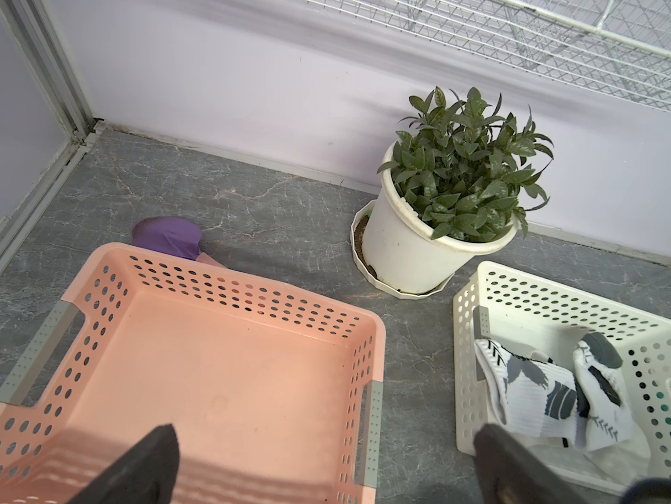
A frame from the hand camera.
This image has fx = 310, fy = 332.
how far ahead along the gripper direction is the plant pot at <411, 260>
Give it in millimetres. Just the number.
272

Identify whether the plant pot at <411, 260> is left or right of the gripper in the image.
right

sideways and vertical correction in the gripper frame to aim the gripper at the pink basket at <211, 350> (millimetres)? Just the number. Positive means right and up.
[-124, -148]

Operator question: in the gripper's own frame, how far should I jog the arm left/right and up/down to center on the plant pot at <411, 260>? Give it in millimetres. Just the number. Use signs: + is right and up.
[111, -70]

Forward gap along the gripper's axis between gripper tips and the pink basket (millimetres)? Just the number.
212

